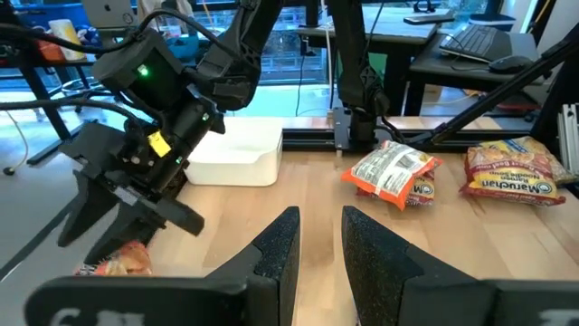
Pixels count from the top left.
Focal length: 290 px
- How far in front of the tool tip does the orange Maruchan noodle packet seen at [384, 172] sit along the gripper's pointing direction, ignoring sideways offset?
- 355 millimetres
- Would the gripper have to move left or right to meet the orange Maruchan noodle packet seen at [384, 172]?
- right
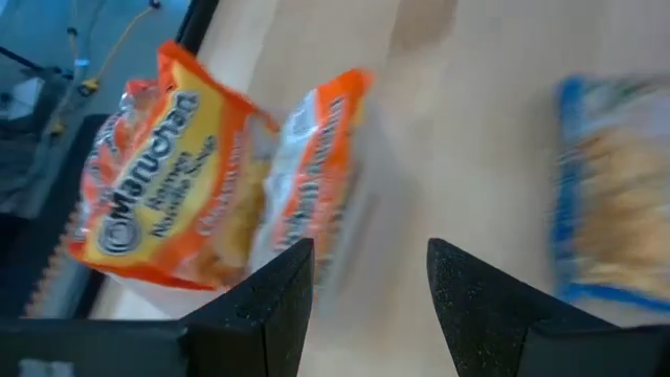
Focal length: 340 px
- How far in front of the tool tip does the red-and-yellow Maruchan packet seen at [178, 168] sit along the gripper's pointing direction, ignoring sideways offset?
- 89 millimetres
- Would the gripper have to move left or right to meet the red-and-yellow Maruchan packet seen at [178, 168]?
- left
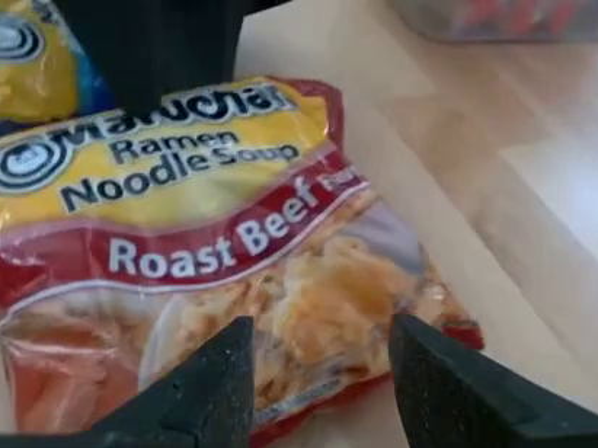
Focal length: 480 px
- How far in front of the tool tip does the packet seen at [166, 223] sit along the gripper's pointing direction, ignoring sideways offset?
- 22 millimetres
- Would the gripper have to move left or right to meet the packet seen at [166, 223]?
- left
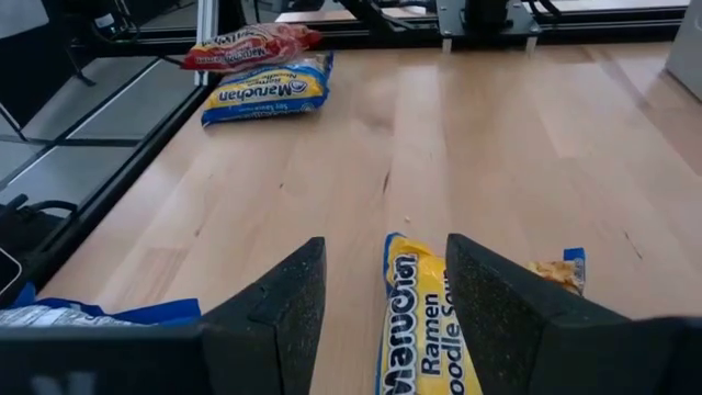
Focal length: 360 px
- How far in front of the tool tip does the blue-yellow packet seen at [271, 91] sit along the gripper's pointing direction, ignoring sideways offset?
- 284 millimetres
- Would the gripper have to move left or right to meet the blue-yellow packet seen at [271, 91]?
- left
